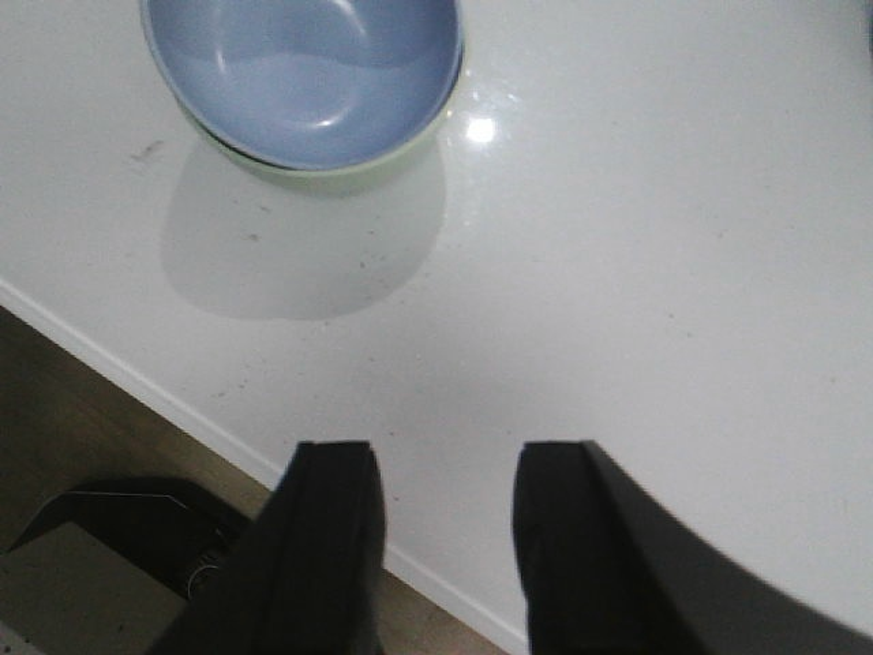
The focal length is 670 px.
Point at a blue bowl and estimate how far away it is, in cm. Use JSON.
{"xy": [307, 85], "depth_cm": 34.6}
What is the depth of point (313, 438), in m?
0.31
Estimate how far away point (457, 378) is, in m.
0.32
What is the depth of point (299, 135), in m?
0.34
